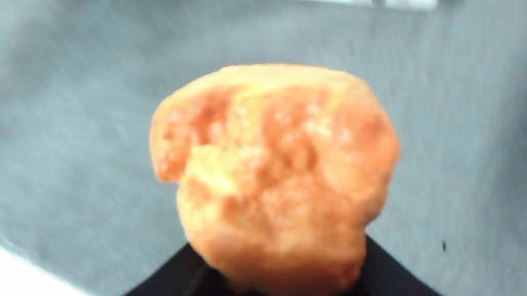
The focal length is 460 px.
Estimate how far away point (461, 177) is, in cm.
31.0
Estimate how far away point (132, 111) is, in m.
0.435
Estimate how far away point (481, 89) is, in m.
0.324
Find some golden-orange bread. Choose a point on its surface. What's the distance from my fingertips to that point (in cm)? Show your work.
Where the fingertips would meet: at (281, 224), depth: about 12.3 cm
Golden-orange bread: at (275, 171), depth: about 7.9 cm
Ahead = object depth - fingertip depth = 7.9 - 12.3 = -4.4 cm
Right of the fingertips: about -0.1 cm
Down from the fingertips: about -2.0 cm
Straight-line distance = sqrt(ahead^2 + right^2 + down^2) = sqrt((-4.4)^2 + (-0.1)^2 + (-2.0)^2) = 4.8 cm
